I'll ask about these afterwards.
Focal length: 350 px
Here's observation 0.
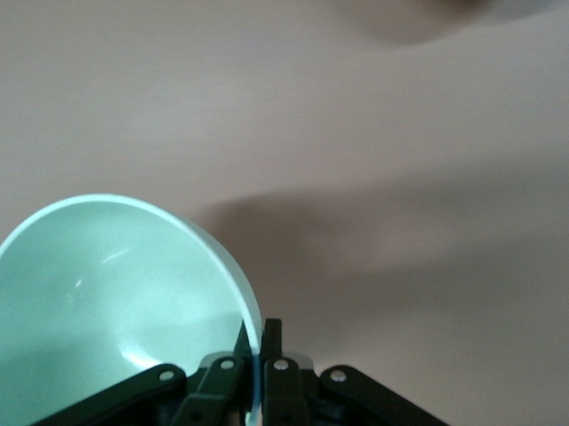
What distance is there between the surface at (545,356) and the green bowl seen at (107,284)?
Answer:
Just about 30.5 centimeters.
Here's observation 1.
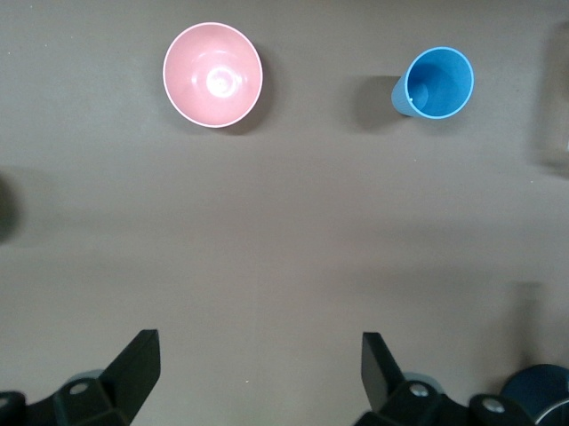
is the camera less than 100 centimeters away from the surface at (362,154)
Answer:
Yes.
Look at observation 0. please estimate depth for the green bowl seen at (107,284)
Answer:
Maybe 18.1 centimeters.
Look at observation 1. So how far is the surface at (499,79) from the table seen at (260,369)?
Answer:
Estimated: 60.2 centimeters.
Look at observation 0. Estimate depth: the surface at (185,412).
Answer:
Roughly 8.8 centimeters.
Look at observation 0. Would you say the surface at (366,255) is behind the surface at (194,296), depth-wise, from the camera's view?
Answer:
Yes.
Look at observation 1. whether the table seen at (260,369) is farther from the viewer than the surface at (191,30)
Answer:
Yes.
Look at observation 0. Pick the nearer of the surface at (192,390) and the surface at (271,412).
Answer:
The surface at (271,412) is the nearer one.
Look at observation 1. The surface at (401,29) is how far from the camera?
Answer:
49.6 centimeters from the camera.
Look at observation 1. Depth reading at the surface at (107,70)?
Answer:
51.6 centimeters or so.
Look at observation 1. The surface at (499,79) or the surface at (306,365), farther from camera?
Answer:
The farther one is the surface at (306,365).
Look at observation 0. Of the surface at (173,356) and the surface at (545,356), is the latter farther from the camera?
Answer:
Yes.
